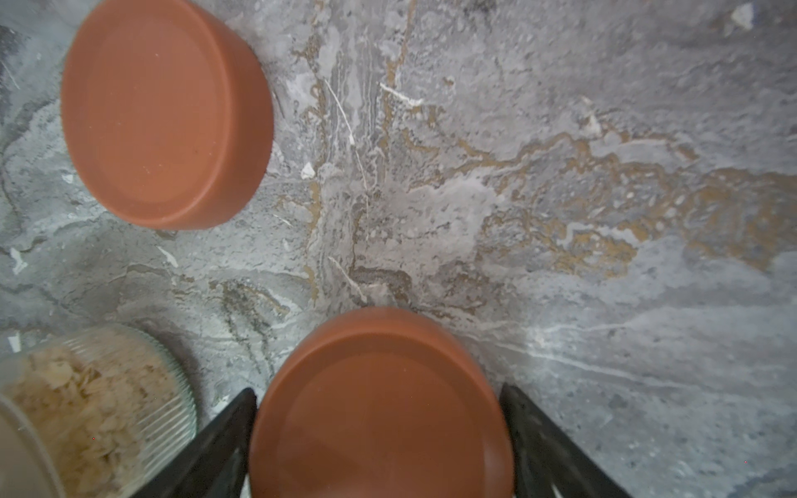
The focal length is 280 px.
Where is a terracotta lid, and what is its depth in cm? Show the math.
Position in the image: (380, 423)
Endpoints: (262, 402), (498, 402)
Span in the image = 498 - 262 = 236 px
True span ≈ 6.8 cm
Distance from the camera = focal length × true span / span in the image = 280 × 6.8 / 236 = 8.1 cm
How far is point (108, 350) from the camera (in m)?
0.116
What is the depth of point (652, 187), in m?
0.091
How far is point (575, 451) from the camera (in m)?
0.065
